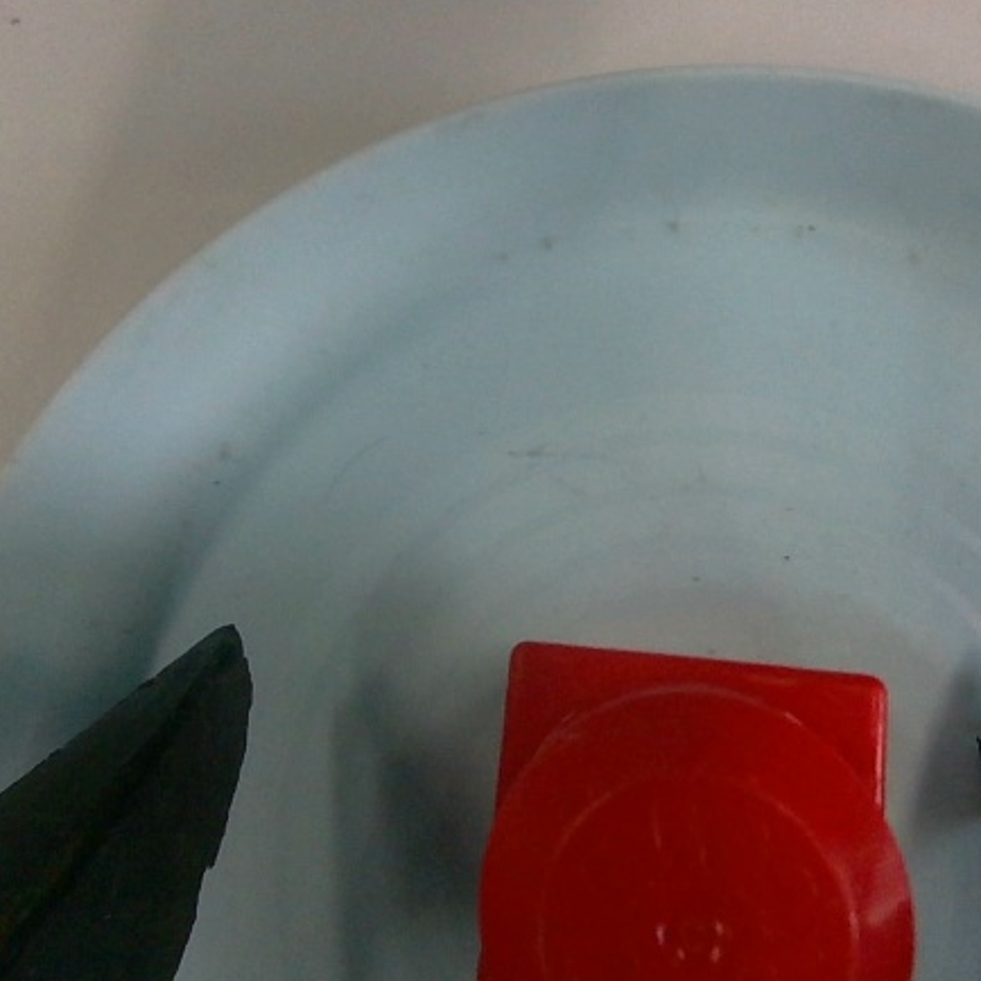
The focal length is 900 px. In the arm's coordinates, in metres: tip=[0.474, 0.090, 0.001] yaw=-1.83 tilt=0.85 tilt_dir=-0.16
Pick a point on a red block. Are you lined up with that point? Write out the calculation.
Red block: at (697, 823)
Going straight down, the gripper lands at: (628, 659)
Gap right in the picture ≈ 0.006 m
Gap up in the picture ≈ -0.015 m
Picture right, in the arm's axes = (cos(yaw), sin(yaw)) = (cos(-1.83), sin(-1.83)) = (-0.256, -0.967)
Picture up, in the arm's axes = (-sin(yaw), cos(yaw)) = (0.967, -0.256)
Move = gap right × picture right + gap up × picture up = 0.006 × (-0.256, -0.967) + (-0.015) × (0.967, -0.256) = (-0.016, -0.002) m
New position = tip + move = (0.474, 0.090) + (-0.016, -0.002) = (0.458, 0.088) m
Distance to move = √((-0.016)² + (-0.002)²) = 0.016 m
Lined up (within 0.02 m)? 0.016 < 0.02, so yes
